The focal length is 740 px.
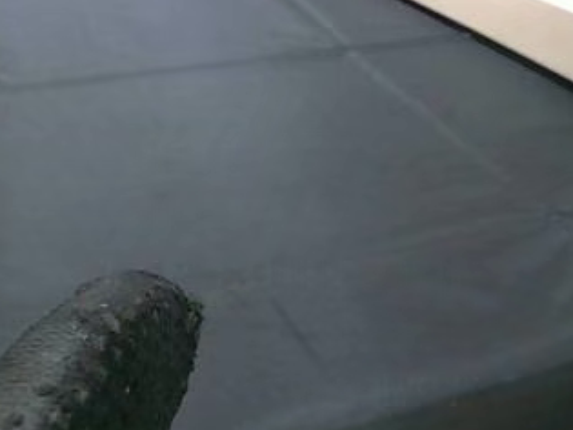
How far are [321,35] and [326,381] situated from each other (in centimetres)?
28.5

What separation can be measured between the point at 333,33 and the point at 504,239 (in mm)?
230

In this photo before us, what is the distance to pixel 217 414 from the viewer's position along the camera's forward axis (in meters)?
0.190

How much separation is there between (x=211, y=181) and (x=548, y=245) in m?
0.130

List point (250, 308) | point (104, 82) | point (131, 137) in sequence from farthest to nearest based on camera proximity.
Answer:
point (104, 82) > point (131, 137) > point (250, 308)

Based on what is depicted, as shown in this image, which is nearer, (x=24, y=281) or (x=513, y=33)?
(x=24, y=281)

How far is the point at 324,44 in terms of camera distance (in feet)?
1.395

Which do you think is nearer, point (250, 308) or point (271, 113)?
point (250, 308)

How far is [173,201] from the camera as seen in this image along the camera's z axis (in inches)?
11.07

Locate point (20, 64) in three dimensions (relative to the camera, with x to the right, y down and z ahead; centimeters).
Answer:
(-13.8, -8.0, 40.6)

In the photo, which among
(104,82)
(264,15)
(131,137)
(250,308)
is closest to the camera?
(250,308)

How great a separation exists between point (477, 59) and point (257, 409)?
279 millimetres

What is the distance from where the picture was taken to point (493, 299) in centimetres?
22.3

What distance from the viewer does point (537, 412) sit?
0.626 feet

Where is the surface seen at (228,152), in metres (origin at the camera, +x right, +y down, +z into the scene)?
(-0.023, -0.027, 0.313)

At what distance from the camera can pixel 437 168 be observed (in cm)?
29.5

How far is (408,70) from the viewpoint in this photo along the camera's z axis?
39.0 centimetres

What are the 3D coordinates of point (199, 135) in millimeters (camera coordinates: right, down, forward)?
(-37, -35, 328)

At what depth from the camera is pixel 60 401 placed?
0.071 metres

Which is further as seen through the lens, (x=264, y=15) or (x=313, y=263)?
(x=264, y=15)

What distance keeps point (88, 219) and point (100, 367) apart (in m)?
0.203

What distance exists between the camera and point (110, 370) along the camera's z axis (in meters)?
0.078

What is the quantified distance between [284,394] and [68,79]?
0.819 ft
